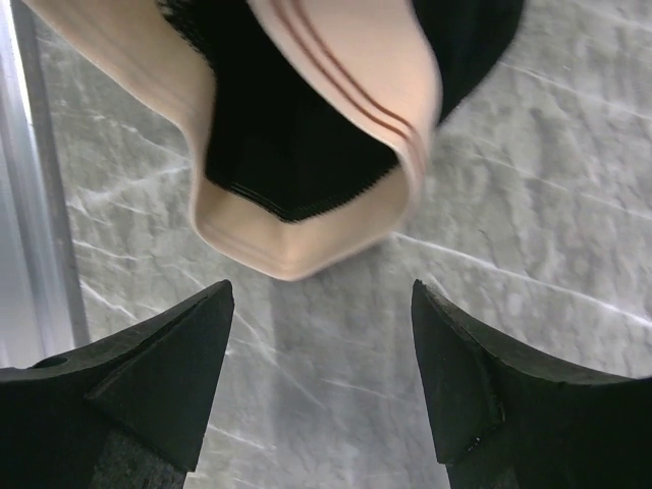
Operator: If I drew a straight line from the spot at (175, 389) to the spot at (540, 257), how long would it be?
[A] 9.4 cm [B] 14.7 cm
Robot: [B] 14.7 cm
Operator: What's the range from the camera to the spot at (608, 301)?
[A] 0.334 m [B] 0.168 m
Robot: [B] 0.168 m
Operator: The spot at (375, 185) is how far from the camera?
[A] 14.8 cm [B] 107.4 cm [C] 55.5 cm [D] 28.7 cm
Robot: [A] 14.8 cm
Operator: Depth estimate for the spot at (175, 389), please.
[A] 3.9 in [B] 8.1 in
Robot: [A] 3.9 in
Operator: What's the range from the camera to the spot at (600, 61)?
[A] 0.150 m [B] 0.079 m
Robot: [A] 0.150 m
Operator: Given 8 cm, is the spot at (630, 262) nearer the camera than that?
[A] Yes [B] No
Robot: [B] No
